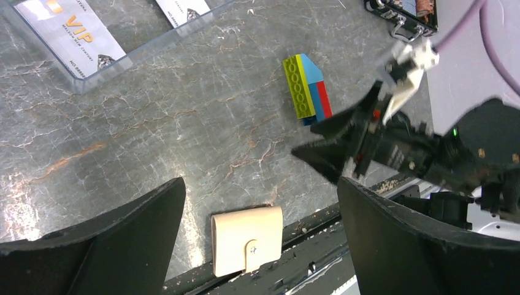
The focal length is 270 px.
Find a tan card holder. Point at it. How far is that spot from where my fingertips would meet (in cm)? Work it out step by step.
Where the fingertips would meet: pixel (260, 181), depth ≈ 14.9 cm
Tan card holder: pixel (246, 230), depth ≈ 34.7 cm
Ahead = object depth - fingertip depth = 34.7 - 14.9 = 19.8 cm
Right of the fingertips ≈ -2.2 cm
Down from the fingertips ≈ 8.9 cm
Total distance = sqrt(ahead^2 + right^2 + down^2) = sqrt(19.8^2 + (-2.2)^2 + 8.9^2) = 21.8 cm
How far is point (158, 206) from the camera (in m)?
0.109
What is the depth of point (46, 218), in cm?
24.4
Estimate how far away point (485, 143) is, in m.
0.214
